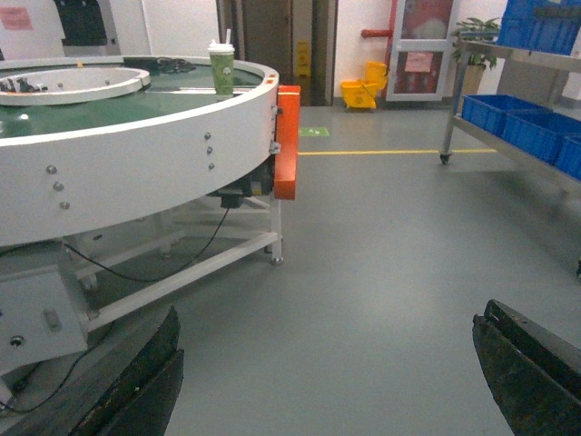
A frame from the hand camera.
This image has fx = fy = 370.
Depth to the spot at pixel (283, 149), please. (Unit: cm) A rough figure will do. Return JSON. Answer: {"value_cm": 143}
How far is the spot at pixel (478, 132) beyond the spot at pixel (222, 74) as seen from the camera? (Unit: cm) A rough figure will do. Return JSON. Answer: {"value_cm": 121}
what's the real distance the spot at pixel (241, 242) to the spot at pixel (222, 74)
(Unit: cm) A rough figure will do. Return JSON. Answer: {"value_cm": 83}
